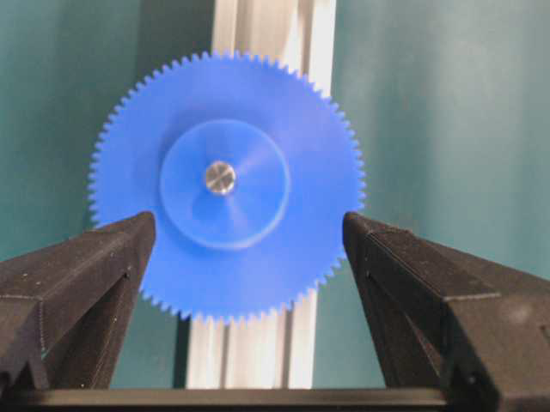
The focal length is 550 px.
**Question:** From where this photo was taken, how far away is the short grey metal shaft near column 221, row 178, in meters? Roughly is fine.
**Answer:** 0.20 meters

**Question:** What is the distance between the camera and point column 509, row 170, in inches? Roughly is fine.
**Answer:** 11 inches

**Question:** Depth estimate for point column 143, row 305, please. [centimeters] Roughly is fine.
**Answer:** 28 centimeters

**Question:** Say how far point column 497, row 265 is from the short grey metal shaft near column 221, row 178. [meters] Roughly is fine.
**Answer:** 0.11 meters

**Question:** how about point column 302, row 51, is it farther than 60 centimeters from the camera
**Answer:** nope

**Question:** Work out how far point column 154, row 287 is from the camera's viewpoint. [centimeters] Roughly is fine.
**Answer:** 23 centimeters

